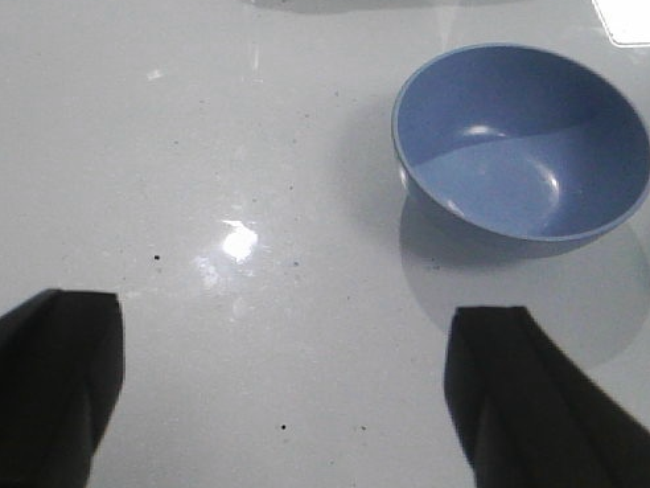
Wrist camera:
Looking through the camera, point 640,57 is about 45.2 cm away.
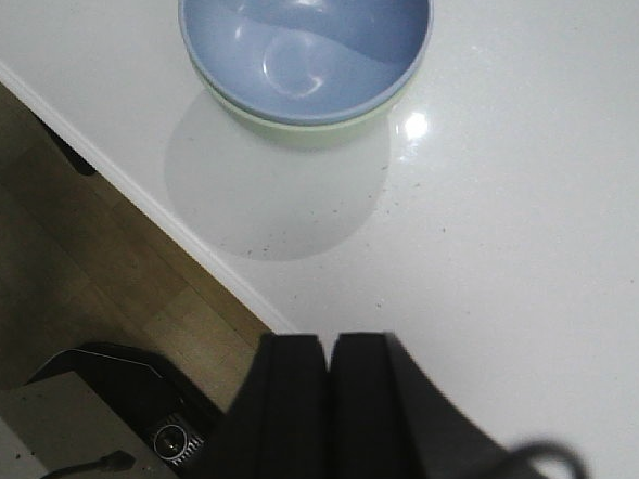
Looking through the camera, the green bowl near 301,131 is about 27.6 cm away.
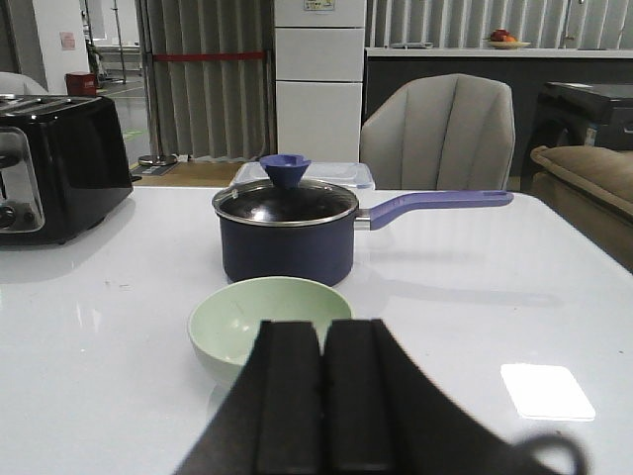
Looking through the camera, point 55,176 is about 60.5 cm away.
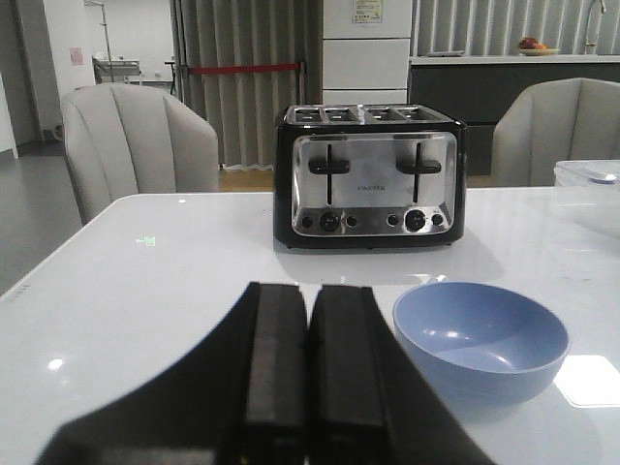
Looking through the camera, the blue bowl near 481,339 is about 43.6 cm away.
